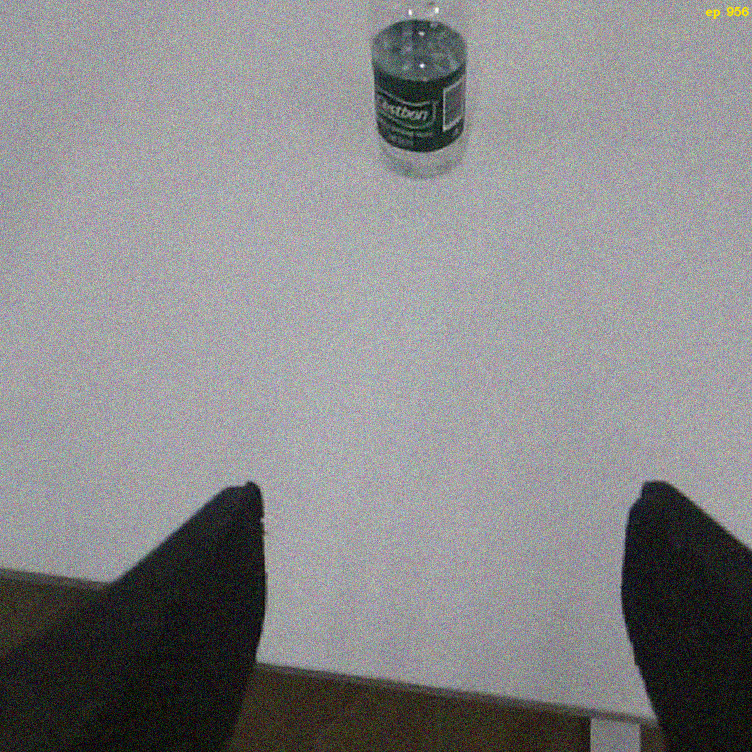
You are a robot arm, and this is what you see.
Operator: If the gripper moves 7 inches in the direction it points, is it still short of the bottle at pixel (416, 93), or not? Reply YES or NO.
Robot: YES
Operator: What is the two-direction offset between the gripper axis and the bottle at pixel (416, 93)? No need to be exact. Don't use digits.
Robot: zero inches to the left; one inch up
